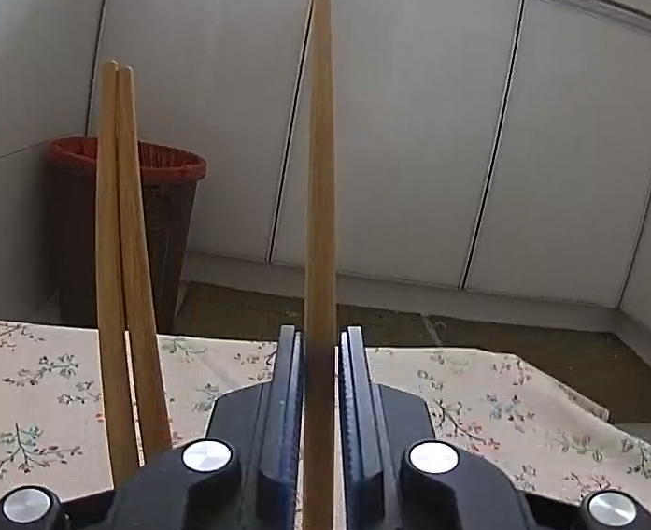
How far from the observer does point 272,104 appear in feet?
3.393

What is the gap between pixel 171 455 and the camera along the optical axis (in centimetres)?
8.0

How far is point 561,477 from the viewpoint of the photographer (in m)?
0.337

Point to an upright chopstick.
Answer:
(320, 191)

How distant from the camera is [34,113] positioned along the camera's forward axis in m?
0.782

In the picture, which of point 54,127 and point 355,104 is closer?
point 54,127

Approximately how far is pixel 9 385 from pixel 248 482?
0.310 m

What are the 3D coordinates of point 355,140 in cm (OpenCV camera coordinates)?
(5.6, -23.3, 106.6)

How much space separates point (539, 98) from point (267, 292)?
0.672m

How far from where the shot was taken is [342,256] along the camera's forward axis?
3.771ft

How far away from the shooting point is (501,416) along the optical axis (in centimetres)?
39.1

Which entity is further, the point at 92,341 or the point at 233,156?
the point at 233,156

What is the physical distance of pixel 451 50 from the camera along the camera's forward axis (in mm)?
1015

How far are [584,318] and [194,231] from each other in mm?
882

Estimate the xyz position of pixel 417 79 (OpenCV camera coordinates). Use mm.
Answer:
(172, -344, 1031)

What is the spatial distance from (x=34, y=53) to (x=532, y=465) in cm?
81.4

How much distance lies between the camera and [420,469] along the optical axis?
0.248 feet

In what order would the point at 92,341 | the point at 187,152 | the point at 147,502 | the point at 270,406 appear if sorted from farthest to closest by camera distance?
the point at 187,152, the point at 92,341, the point at 270,406, the point at 147,502
